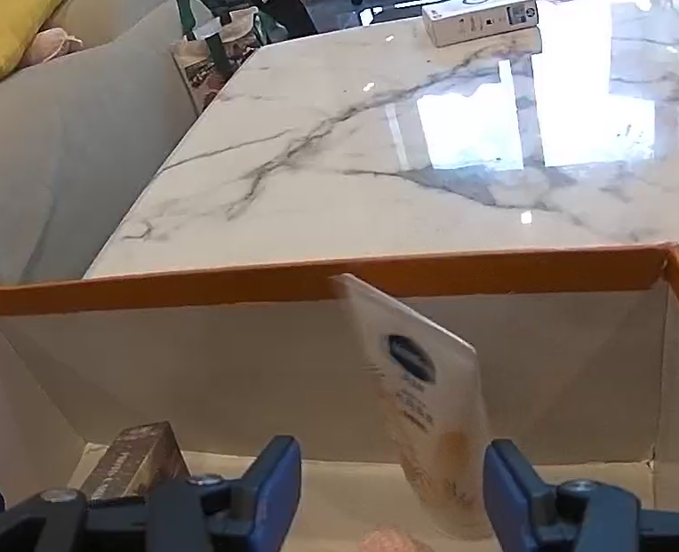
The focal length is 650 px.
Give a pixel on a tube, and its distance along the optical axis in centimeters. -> (431, 397), 19.6 centimetres
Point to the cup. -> Not in the image.
